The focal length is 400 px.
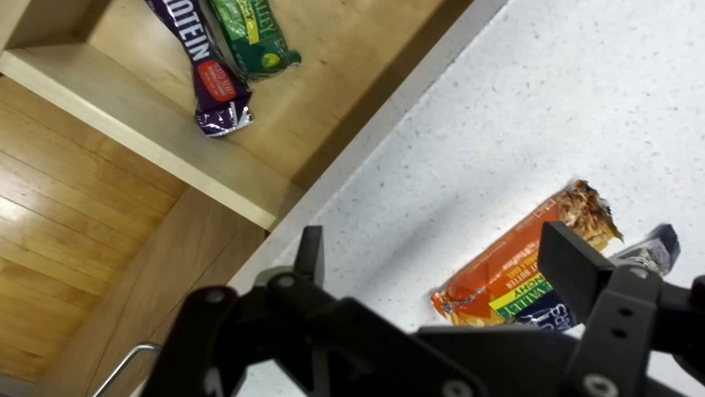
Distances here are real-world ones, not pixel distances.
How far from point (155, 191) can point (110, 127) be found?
920mm

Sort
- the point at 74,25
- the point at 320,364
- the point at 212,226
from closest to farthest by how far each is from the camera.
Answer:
1. the point at 320,364
2. the point at 74,25
3. the point at 212,226

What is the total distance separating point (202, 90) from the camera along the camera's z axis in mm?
305

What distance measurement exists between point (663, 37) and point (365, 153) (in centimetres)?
17.3

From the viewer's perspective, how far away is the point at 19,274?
1113 millimetres

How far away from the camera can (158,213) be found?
110.7 cm

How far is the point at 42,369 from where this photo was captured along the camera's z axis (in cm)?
125.8

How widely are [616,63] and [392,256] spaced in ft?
0.544

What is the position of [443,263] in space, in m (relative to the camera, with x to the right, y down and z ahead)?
(0.057, 0.046, 0.263)

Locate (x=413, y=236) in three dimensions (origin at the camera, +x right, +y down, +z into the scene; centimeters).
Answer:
(3.5, 2.6, 24.8)

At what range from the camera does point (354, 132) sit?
0.371 m

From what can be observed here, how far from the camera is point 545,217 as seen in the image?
0.245m

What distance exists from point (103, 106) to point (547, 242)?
0.256 metres

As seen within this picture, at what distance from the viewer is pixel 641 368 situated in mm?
72

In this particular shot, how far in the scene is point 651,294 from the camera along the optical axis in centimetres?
10.1

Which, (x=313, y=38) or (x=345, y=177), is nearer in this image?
(x=345, y=177)

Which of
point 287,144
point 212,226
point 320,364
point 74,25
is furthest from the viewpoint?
point 212,226

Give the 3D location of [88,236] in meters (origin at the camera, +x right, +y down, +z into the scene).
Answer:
(-0.733, 0.116, 1.101)

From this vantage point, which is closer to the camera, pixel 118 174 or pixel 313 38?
pixel 313 38

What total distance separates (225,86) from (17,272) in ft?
3.913

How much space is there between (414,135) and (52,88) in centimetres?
20.8

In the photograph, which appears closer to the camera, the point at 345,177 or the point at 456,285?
the point at 345,177

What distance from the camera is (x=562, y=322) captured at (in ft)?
0.930
